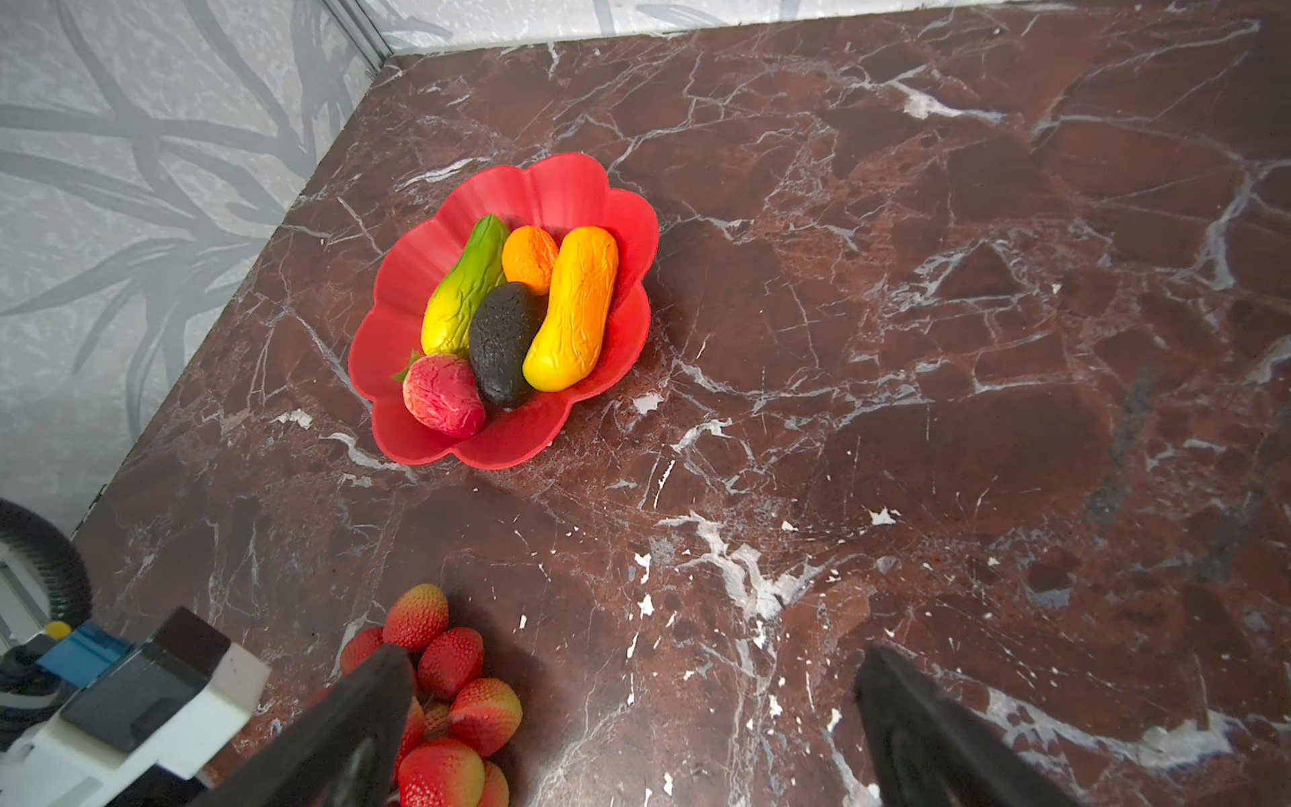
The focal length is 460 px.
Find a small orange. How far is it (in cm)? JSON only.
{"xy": [531, 247], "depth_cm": 35.2}
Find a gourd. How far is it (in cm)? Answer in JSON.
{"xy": [562, 357], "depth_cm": 31.2}
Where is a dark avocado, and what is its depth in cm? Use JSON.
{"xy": [513, 309], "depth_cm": 33.3}
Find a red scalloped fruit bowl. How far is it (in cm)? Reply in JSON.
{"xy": [558, 194], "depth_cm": 37.7}
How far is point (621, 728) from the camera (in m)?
0.255
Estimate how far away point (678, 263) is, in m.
0.359
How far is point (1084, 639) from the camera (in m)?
0.211
